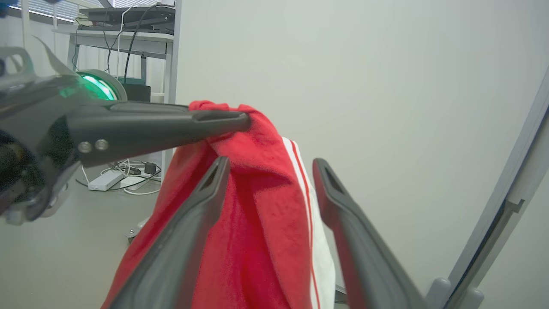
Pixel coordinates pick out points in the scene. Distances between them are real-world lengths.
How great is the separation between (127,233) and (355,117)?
0.85 meters

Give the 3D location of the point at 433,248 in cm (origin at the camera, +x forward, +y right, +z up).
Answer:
(52.8, 41.6, -24.7)

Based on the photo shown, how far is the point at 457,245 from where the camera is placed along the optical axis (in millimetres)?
505

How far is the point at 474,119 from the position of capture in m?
0.44

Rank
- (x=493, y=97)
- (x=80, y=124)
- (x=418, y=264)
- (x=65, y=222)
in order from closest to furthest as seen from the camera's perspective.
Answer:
(x=80, y=124) → (x=493, y=97) → (x=418, y=264) → (x=65, y=222)

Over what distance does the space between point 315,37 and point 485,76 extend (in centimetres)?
38.4

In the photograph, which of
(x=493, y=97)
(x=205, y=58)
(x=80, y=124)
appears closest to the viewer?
(x=80, y=124)

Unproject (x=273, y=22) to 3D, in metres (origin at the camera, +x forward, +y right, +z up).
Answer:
(0.569, 0.002, 0.358)

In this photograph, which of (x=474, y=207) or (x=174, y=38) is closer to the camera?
(x=474, y=207)

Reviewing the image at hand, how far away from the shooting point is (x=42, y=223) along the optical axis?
765mm

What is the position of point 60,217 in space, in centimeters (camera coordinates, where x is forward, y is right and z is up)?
(81.5, -86.1, -26.2)

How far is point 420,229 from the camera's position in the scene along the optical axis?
0.53m

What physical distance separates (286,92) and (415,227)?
49.7 cm

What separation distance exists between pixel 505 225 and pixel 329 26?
0.63 metres

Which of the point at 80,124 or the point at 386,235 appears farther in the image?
the point at 386,235

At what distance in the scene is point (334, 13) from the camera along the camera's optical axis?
50.8cm

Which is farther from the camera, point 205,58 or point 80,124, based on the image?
point 205,58

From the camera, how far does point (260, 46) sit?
598mm

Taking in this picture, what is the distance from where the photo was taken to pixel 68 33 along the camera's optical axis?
1007 millimetres

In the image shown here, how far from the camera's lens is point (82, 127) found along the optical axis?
0.253 feet

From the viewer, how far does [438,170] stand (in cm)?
49.0

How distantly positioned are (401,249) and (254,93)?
1.975 ft

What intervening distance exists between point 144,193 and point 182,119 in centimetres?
119.6
